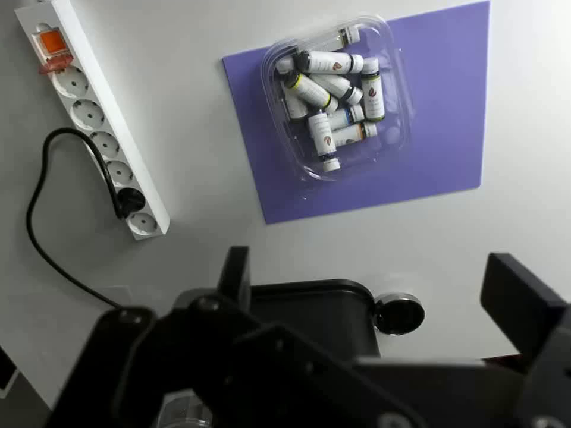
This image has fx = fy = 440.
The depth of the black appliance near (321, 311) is 70 cm.
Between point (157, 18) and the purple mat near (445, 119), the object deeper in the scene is the purple mat near (445, 119).
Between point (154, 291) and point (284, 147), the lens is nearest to point (284, 147).
